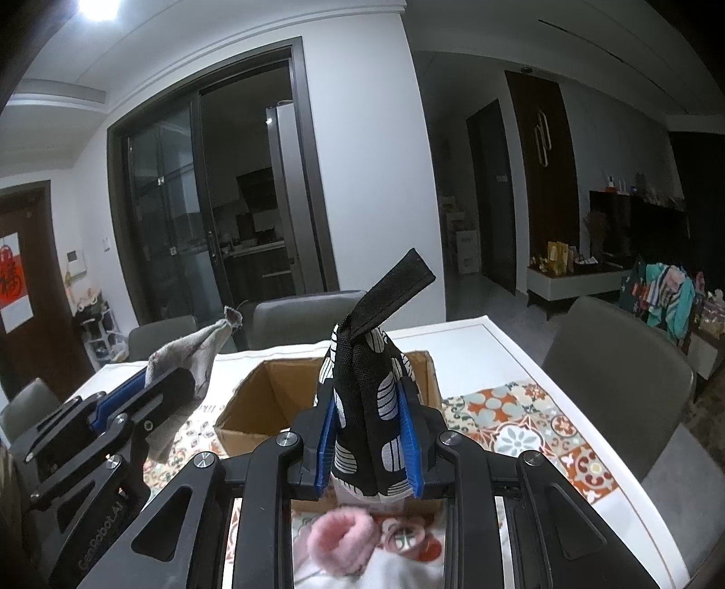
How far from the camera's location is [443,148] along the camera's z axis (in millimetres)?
3149

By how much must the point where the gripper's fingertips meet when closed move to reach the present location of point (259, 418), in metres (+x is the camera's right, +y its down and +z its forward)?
(-0.144, 0.105, 0.207)

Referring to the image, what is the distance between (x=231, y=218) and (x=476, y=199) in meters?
3.28

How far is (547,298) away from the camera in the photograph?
78.46 inches

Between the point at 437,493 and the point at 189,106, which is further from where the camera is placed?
the point at 189,106

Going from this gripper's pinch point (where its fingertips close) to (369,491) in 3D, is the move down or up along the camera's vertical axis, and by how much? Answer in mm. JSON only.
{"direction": "down", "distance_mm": 41}

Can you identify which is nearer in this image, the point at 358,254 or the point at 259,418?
the point at 259,418

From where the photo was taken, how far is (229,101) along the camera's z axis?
2.04 meters

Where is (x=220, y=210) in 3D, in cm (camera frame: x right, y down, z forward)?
(-202.5, -140.5, 331.7)

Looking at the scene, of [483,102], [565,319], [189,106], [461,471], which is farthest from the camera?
[483,102]

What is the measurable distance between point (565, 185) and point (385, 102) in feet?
6.34

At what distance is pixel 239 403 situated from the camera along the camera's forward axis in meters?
0.30

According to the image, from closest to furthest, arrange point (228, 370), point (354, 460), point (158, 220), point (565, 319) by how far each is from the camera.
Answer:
point (354, 460), point (565, 319), point (228, 370), point (158, 220)

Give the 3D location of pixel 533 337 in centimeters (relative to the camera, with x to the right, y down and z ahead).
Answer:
(127.9, 19.3, 187.3)

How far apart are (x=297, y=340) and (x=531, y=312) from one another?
88.87 inches

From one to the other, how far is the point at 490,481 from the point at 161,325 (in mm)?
1036

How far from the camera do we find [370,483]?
0.336 feet

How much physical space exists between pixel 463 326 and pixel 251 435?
0.60 metres

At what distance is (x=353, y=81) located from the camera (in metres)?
1.10

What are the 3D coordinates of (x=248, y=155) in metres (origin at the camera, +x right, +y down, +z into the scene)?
(-1.520, -2.024, 2.960)

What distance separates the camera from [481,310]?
8.172 ft

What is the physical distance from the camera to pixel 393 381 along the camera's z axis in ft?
0.33

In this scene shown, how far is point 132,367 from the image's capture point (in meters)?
0.72

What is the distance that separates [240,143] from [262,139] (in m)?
0.32

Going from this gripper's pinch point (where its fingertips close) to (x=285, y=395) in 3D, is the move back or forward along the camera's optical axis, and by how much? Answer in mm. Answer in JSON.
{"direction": "forward", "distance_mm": 255}

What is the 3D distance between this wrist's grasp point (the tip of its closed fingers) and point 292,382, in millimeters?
273

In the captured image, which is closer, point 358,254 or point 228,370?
point 228,370
